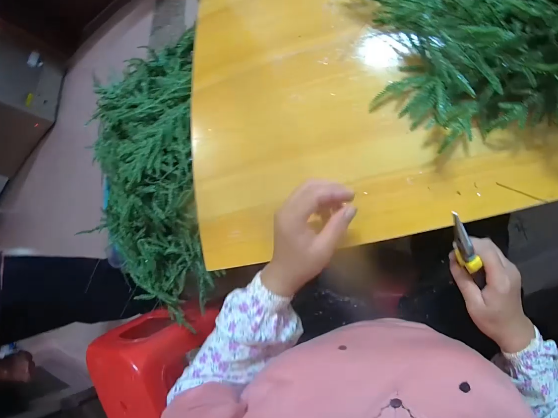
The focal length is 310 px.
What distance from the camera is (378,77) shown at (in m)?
0.375

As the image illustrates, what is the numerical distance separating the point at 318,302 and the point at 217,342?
17.3cm

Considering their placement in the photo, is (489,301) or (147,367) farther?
(147,367)

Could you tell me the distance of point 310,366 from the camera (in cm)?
26.7

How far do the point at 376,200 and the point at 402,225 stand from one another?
4.5 centimetres

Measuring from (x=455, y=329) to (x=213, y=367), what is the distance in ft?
1.094

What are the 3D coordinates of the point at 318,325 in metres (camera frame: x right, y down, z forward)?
(0.052, 0.171, 0.426)

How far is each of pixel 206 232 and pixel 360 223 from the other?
0.226 metres

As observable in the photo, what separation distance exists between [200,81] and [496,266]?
50.4 cm

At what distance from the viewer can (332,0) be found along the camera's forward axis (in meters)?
0.410

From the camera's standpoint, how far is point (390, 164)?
0.361m

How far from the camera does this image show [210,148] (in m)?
0.451

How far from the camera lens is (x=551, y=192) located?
0.911ft

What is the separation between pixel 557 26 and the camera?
0.584 ft

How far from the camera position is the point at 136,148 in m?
0.614

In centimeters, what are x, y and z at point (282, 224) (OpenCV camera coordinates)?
(0.4, 1.6, 30.7)

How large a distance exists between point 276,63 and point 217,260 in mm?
304

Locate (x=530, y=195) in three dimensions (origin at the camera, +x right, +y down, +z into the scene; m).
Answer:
(0.311, -0.017, 0.290)

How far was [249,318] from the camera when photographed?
1.072ft
